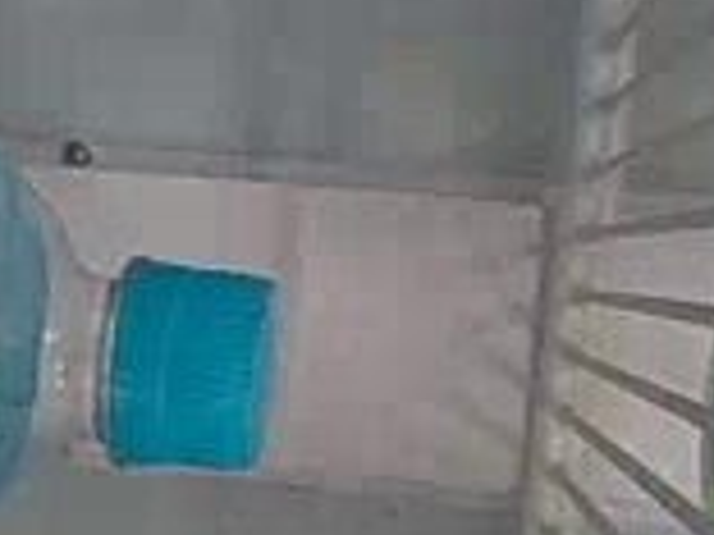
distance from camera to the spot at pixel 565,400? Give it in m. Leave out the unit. 0.280
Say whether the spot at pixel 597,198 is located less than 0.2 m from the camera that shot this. no
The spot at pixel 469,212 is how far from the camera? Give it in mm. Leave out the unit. 295
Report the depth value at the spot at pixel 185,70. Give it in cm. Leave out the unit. 30.8
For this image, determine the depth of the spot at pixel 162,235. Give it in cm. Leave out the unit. 29.7
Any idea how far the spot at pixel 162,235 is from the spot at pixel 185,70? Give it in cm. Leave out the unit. 5.2
